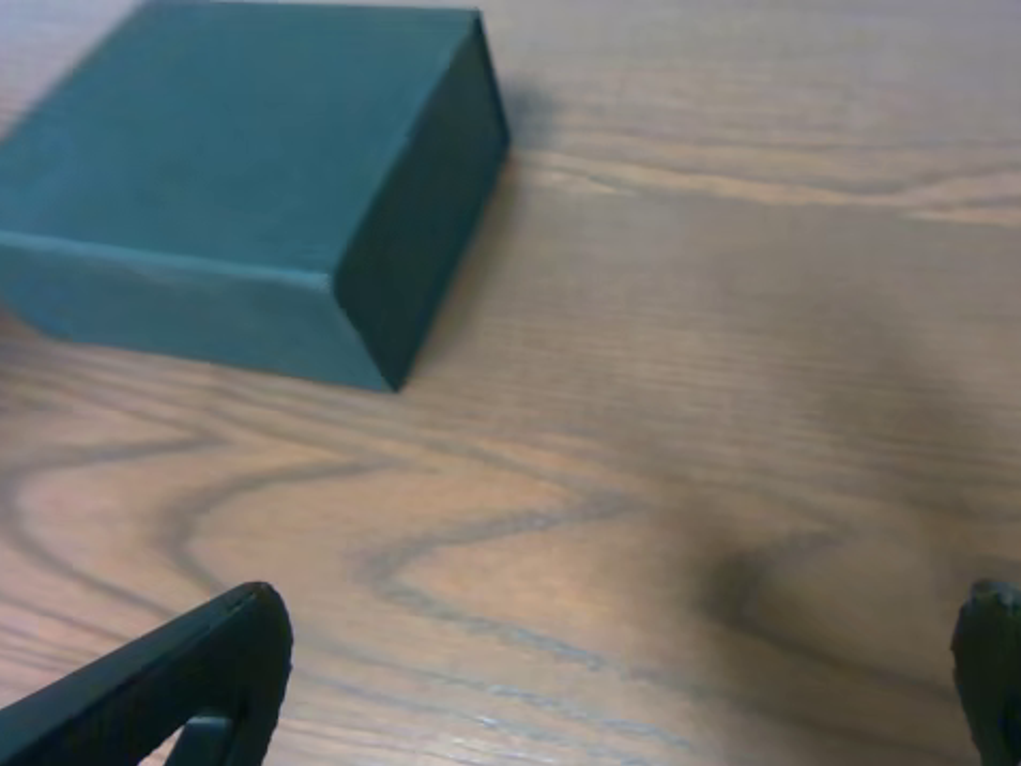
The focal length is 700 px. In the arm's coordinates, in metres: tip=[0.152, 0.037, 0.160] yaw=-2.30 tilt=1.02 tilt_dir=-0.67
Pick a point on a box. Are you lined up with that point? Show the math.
Box: at (219, 210)
Where the gripper would land, going straight down: (661, 763)
Offset right in the picture ≈ -0.173 m
Offset up in the picture ≈ 0.192 m
Picture right, in the arm's axes = (cos(yaw), sin(yaw)) = (cos(-2.30), sin(-2.30)) = (-0.666, -0.746)
Picture up, in the arm's axes = (-sin(yaw), cos(yaw)) = (0.746, -0.666)
Move = offset right × picture right + offset up × picture up = -0.173 × (-0.666, -0.746) + 0.192 × (0.746, -0.666) = (0.258, 0.001) m
New position = tip + move = (0.152, 0.037) + (0.258, 0.001) = (0.410, 0.038) m
Distance to move = √(0.258² + 0.001²) = 0.258 m
Lined up (within 0.02 m)? 0.258 ≥ 0.02, so no
